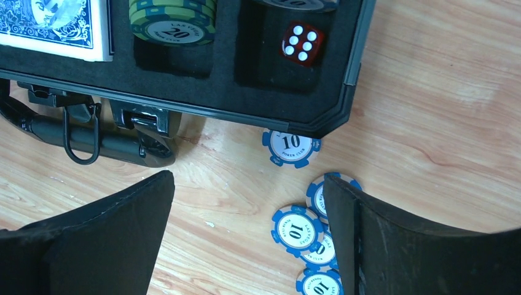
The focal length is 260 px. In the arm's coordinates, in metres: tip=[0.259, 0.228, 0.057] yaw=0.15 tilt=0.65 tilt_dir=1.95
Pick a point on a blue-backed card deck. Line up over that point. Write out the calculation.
Blue-backed card deck: pixel (80, 41)
Spot straight below the gripper: (260, 156)
Error right in the image ≈ -0.076 m
Error up in the image ≈ 0.073 m
Image right, in the arm's axes = (cos(yaw), sin(yaw)) = (cos(0.15), sin(0.15)) = (0.989, 0.149)
Image up, in the arm's axes = (-sin(yaw), cos(yaw)) = (-0.149, 0.989)
Move = error right · image right + error up · image up = -0.076 · (0.989, 0.149) + 0.073 · (-0.149, 0.989) = (-0.086, 0.061) m
Goal = tip + move = (0.259, 0.228) + (-0.086, 0.061) = (0.173, 0.289) m
Distance to move = √((-0.086)² + 0.061²) = 0.105 m
Already lined up (within 0.02 m)? 0.105 ≥ 0.02, so no
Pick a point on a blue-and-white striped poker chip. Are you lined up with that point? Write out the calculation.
Blue-and-white striped poker chip: pixel (293, 149)
Spot straight below the gripper: (260, 156)
Error right in the image ≈ 0.024 m
Error up in the image ≈ 0.007 m
Image right, in the arm's axes = (cos(yaw), sin(yaw)) = (cos(0.15), sin(0.15)) = (0.989, 0.149)
Image up, in the arm's axes = (-sin(yaw), cos(yaw)) = (-0.149, 0.989)
Move = error right · image right + error up · image up = 0.024 · (0.989, 0.149) + 0.007 · (-0.149, 0.989) = (0.023, 0.010) m
Goal = tip + move = (0.259, 0.228) + (0.023, 0.010) = (0.282, 0.238) m
Distance to move = √(0.023² + 0.010²) = 0.025 m
Lined up (within 0.02 m)? 0.025 ≥ 0.02, so no
